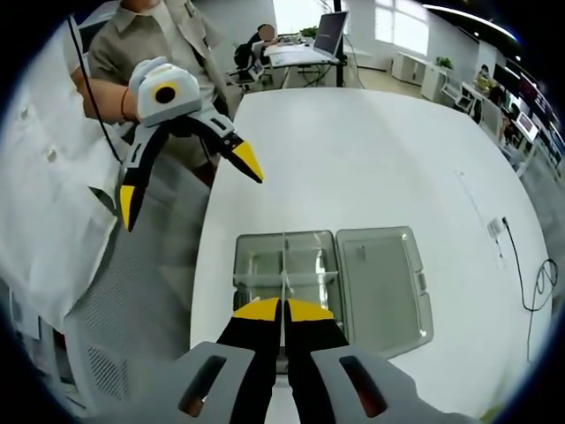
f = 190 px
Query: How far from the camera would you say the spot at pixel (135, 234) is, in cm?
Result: 20.0
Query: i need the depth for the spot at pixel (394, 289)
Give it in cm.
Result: 18.6
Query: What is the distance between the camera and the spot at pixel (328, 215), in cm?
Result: 28.2
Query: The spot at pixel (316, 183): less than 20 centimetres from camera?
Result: no
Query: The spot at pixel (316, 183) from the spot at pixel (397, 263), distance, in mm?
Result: 188
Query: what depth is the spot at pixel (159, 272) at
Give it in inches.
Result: 8.6
